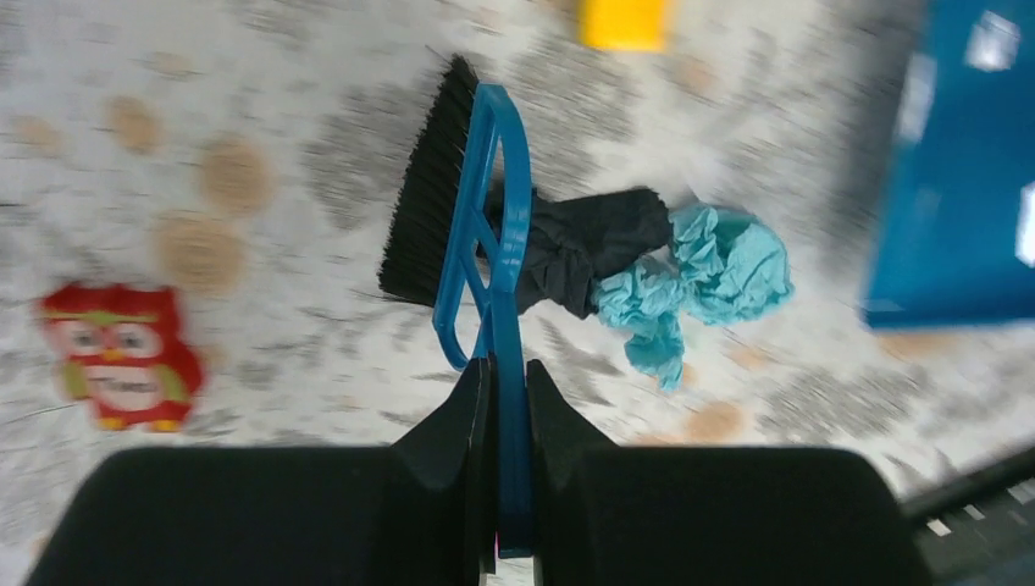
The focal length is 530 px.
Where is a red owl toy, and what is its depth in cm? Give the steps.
Position in the image: (131, 369)
Edges: (105, 287), (146, 423)
Size in pixels = √((146 - 105)² + (423 - 287)²) = 142 px
Actual size ≈ 6.5 cm
Distance from the camera = focal length × actual size / size in pixels = 530 × 6.5 / 142 = 24.3 cm
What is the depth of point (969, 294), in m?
0.225
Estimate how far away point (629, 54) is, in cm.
18.9
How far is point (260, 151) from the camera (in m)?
0.203
